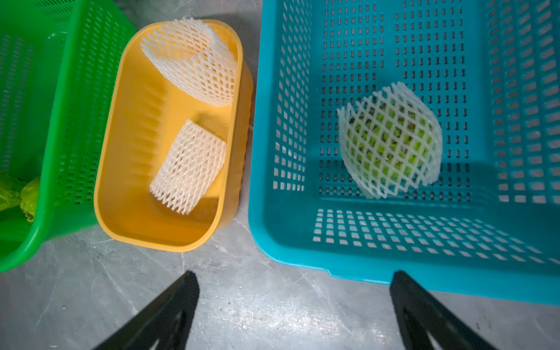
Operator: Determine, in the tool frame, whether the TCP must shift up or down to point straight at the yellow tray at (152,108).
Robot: up
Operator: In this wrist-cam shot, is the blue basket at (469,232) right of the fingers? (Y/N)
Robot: Y
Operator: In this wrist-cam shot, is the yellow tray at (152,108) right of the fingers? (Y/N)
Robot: N
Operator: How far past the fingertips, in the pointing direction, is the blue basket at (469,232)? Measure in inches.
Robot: 2.7
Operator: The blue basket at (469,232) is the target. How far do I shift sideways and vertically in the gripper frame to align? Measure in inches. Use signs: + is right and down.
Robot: (6.1, 1.3)
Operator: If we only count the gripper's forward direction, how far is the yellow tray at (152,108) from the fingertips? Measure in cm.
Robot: 22.3
